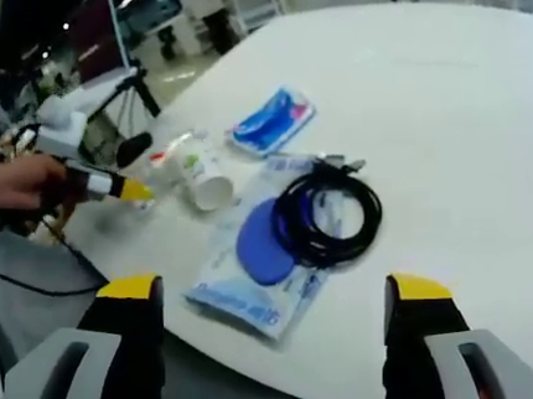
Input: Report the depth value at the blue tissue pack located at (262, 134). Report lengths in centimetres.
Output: 39.6 cm.
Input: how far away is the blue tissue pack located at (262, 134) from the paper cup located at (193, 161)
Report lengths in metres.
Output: 0.120 m.
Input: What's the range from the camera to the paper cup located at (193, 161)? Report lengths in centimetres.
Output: 32.2 cm.
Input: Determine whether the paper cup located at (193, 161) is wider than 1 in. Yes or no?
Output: Yes.
